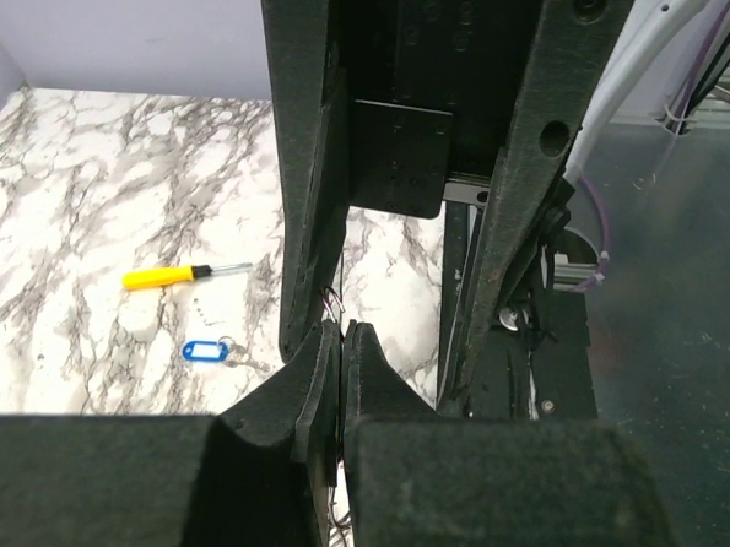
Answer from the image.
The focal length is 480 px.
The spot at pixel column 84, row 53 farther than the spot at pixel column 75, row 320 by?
approx. 0.231 metres
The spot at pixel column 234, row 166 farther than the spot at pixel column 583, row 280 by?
approx. 0.123 metres
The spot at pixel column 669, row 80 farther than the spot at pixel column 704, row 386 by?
approx. 0.193 metres
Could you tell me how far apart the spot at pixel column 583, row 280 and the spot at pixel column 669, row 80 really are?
approx. 0.350 metres
